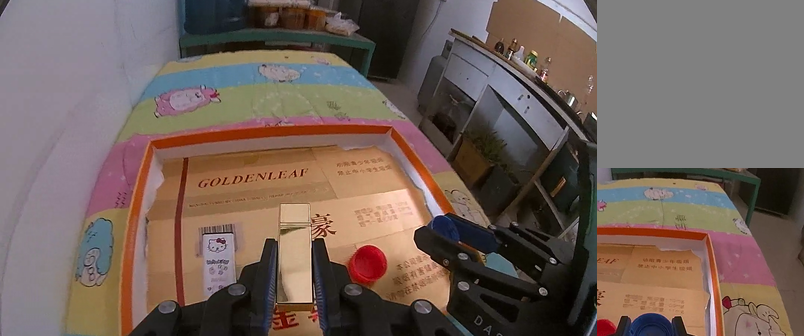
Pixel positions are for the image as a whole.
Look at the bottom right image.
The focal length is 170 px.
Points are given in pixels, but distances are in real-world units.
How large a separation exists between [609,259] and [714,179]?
61.78 inches

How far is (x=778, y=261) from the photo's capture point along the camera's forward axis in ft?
4.105

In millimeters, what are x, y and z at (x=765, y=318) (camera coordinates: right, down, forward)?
(87, 78, 196)

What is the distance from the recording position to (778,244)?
1441 mm

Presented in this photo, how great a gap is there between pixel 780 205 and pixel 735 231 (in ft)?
6.315

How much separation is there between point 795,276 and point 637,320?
1307 mm

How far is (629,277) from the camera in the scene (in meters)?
0.198

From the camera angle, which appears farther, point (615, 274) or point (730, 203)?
point (730, 203)

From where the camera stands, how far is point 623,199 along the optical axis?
41.2cm

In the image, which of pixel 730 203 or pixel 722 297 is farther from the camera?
pixel 730 203

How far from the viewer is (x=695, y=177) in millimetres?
1534

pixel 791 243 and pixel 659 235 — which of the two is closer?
pixel 659 235

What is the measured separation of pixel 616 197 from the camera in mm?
420

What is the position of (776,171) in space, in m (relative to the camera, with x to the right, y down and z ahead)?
(0.905, -0.913, 1.658)

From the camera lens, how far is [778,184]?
1.756 metres

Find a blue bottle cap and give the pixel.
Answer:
[651,334]

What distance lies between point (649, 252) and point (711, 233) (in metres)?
0.128

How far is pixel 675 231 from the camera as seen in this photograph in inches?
9.86
